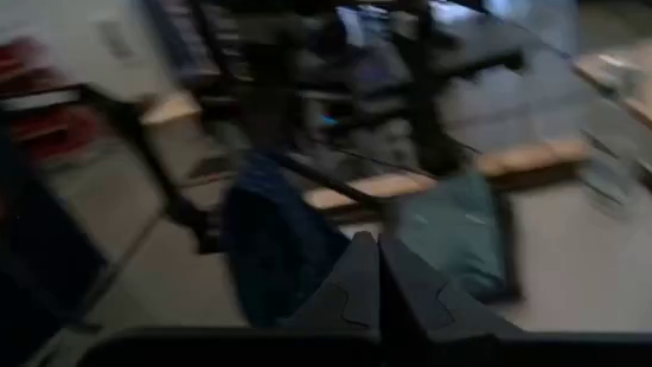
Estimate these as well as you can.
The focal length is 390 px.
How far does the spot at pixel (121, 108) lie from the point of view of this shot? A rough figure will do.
819 millimetres.

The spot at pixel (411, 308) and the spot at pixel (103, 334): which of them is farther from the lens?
The spot at pixel (103, 334).

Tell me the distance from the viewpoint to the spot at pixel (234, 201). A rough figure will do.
165 millimetres.

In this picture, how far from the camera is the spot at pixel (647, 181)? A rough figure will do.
709 millimetres.

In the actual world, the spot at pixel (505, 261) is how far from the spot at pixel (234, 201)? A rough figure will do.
554 millimetres.

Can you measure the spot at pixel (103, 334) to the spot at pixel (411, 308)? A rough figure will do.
2408 millimetres.

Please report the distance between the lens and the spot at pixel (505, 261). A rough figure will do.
599 millimetres.

